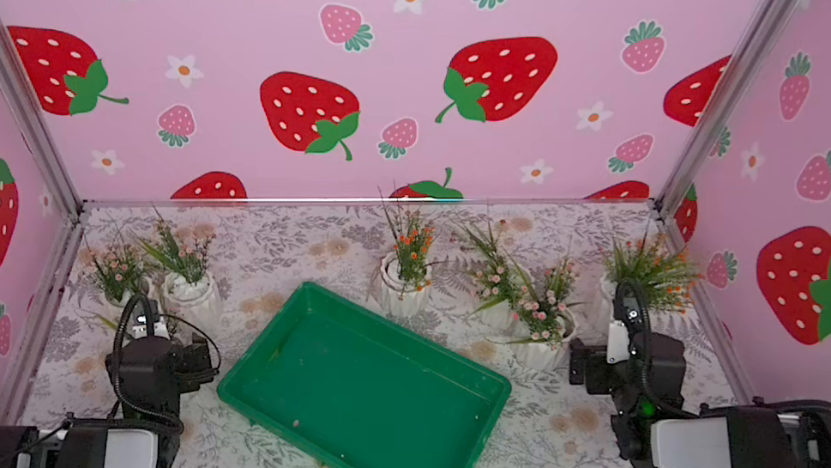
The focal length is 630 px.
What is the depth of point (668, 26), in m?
0.996
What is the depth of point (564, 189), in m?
1.262
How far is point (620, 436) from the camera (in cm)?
75.1
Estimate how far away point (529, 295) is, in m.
0.991
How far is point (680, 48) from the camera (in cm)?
102.9
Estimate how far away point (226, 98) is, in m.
1.096
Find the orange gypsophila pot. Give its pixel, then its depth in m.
(405, 275), 1.043 m
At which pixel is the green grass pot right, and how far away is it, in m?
(656, 273), 0.962 m
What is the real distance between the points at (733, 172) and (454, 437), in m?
0.672
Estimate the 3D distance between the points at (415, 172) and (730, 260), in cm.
57.2
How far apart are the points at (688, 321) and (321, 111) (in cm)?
72.8
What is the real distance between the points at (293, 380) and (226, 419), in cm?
11.8
